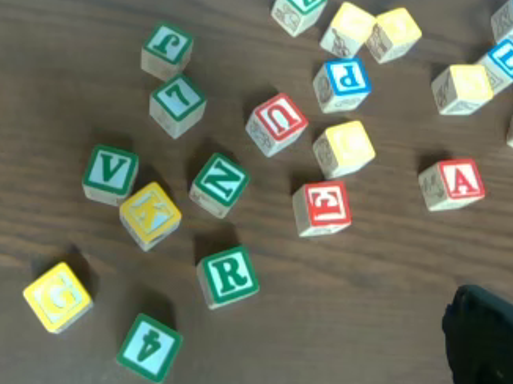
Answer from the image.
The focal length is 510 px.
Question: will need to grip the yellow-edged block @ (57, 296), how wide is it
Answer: ~3.0 centimeters.

